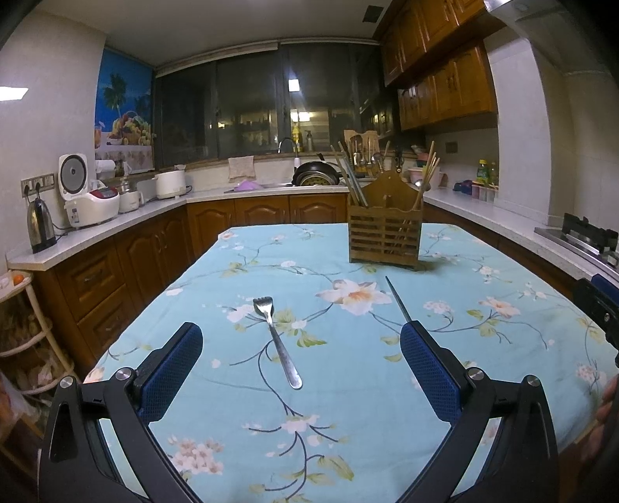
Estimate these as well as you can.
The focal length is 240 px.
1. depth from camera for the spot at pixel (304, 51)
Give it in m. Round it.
1.7 m
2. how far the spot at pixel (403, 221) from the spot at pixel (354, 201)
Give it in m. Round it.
0.1 m
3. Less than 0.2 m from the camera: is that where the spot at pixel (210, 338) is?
No
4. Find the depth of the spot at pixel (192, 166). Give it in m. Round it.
1.9 m
